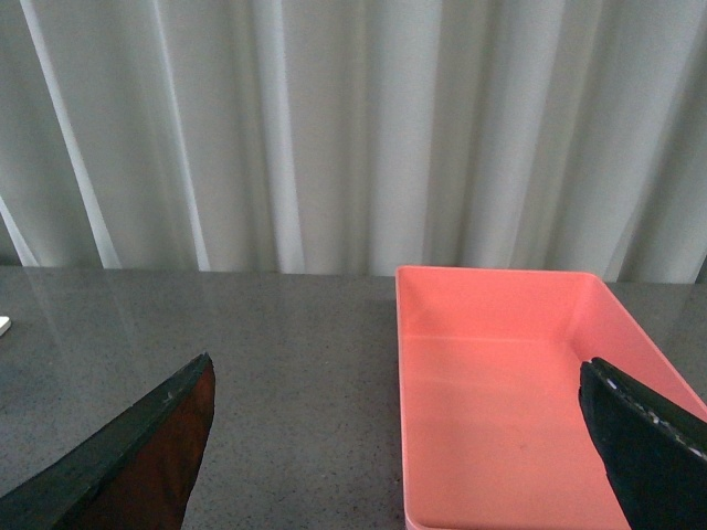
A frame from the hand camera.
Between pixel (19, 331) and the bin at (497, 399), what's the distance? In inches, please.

25.2 inches

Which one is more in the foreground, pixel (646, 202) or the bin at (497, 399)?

the bin at (497, 399)

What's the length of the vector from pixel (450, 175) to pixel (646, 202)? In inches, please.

11.4 inches

